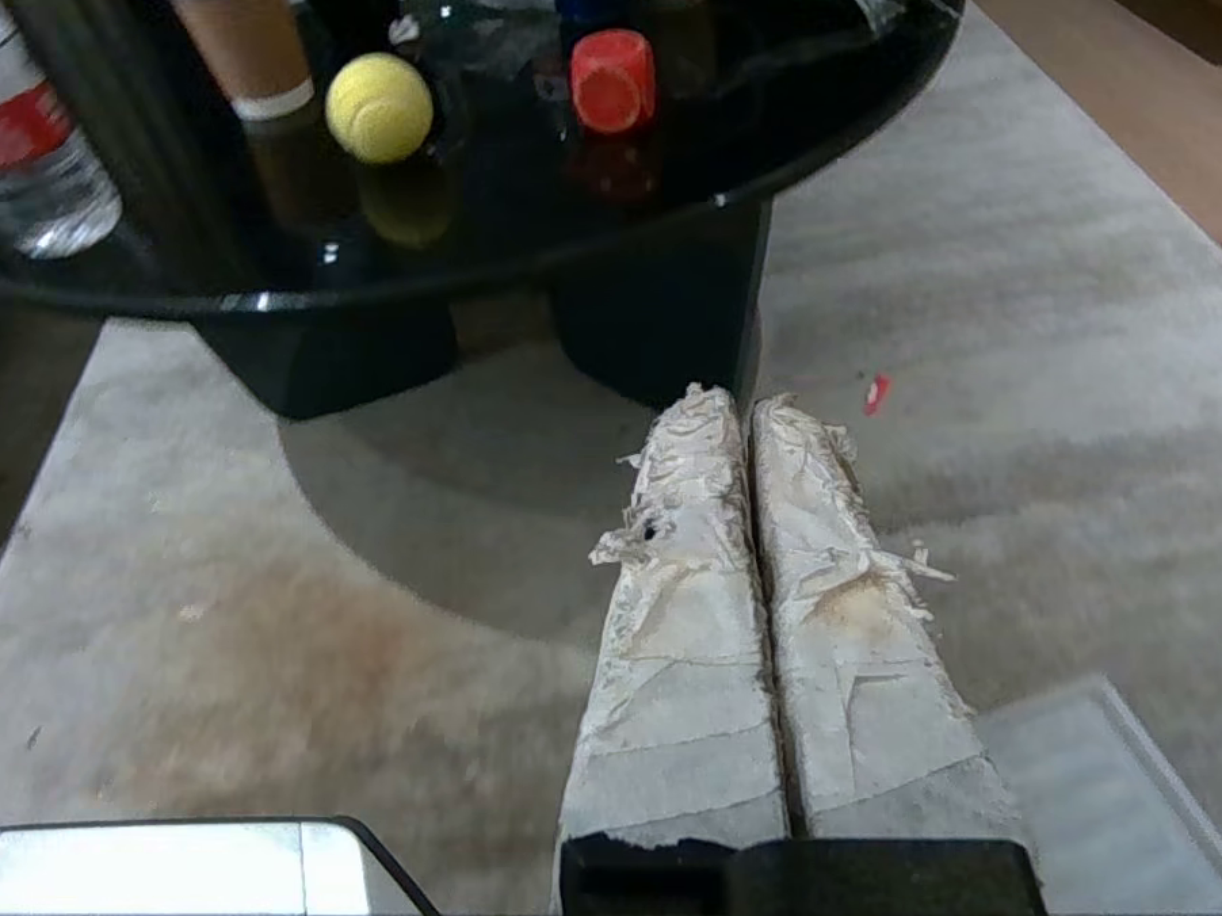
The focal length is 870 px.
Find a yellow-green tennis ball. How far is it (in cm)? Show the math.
Location: (377, 95)
Endpoints: (342, 146), (416, 72)
Size in the image = sqrt((416 - 342)^2 + (146 - 72)^2) = 105 px
Actual size ≈ 6.7 cm
Depth = focal length * actual size / size in the image = 870 * 6.7 / 105 = 55.5 cm
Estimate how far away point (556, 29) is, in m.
0.71
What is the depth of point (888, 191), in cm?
127.4
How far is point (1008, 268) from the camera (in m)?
1.14
